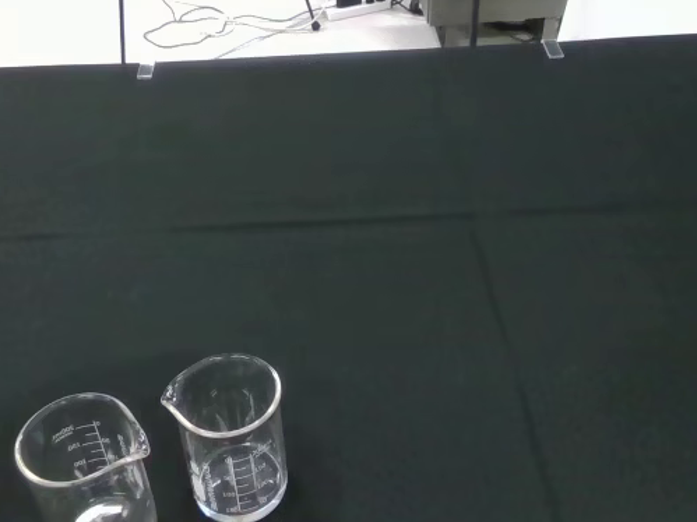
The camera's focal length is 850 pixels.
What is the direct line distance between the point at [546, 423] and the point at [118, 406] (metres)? 0.303 metres
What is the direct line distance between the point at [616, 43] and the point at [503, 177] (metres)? 0.337 metres
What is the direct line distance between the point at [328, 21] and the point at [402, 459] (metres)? 2.449 metres
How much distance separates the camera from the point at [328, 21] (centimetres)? 285.5 centimetres
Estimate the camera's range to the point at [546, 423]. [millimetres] 622 millimetres
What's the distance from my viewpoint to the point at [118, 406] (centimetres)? 51.6 centimetres
